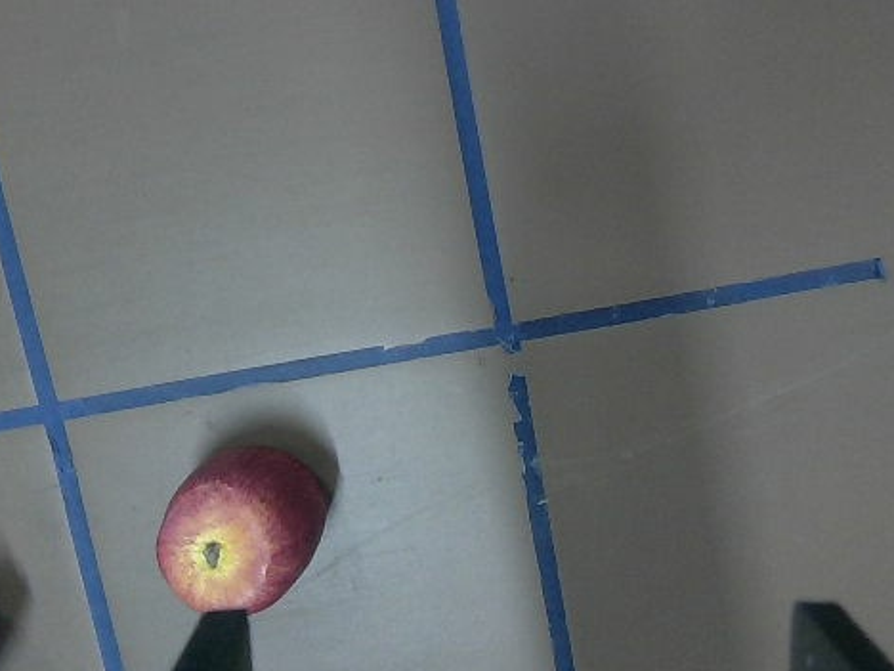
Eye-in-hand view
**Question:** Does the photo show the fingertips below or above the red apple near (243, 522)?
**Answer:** below

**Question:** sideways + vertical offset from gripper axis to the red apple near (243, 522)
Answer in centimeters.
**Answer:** left by 10.6 centimeters and down by 6.6 centimeters

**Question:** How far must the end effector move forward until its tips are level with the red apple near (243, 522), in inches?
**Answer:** ~9.1 inches

